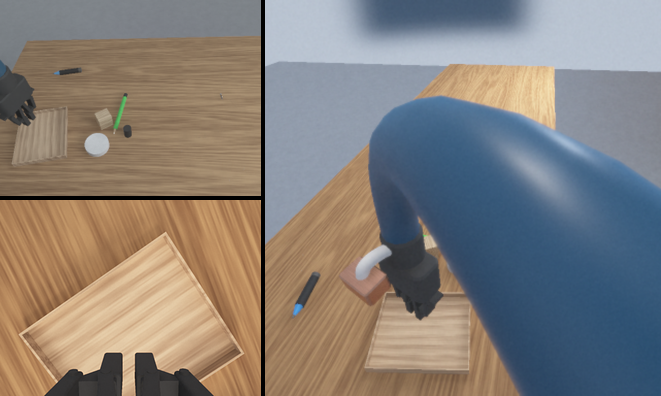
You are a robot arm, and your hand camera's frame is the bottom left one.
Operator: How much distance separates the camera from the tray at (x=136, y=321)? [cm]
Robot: 19.8 cm
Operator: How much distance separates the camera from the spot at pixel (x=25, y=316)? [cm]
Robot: 19.8 cm
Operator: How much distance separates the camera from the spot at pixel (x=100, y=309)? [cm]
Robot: 19.6 cm
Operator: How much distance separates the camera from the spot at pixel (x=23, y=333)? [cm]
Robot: 18.6 cm
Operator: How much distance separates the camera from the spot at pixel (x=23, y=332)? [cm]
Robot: 18.6 cm
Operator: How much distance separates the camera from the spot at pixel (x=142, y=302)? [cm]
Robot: 19.7 cm
